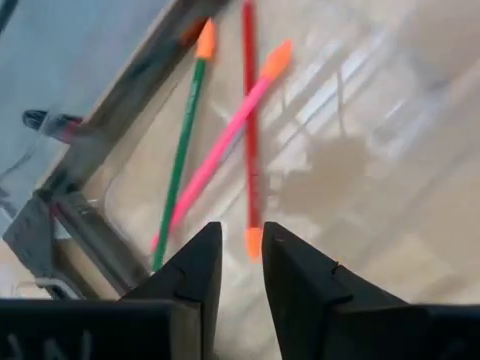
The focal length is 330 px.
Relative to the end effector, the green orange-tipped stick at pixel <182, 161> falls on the left.
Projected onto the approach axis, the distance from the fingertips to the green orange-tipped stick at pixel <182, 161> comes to 14 centimeters.
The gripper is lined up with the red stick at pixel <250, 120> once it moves 1 centimeter to the right and 2 centimeters up.
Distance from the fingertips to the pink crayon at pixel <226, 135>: 13 centimeters.
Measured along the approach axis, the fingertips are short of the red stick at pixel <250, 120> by 13 centimeters.
